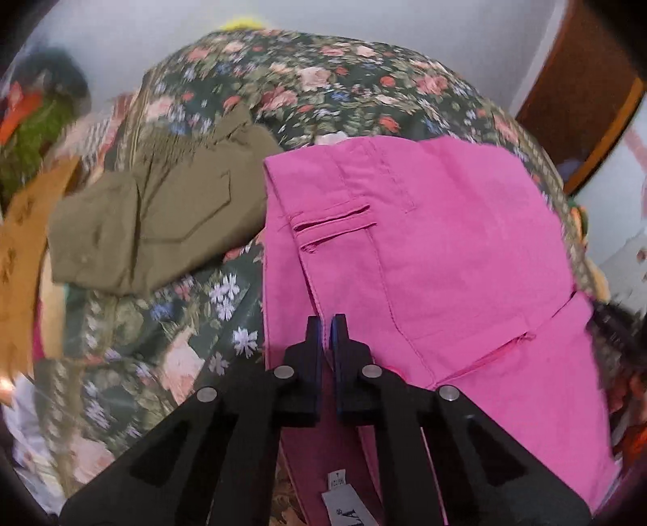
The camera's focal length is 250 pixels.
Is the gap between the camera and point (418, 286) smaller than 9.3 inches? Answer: yes
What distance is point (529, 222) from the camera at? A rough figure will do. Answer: about 7 inches
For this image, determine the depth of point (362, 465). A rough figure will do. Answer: about 3 inches
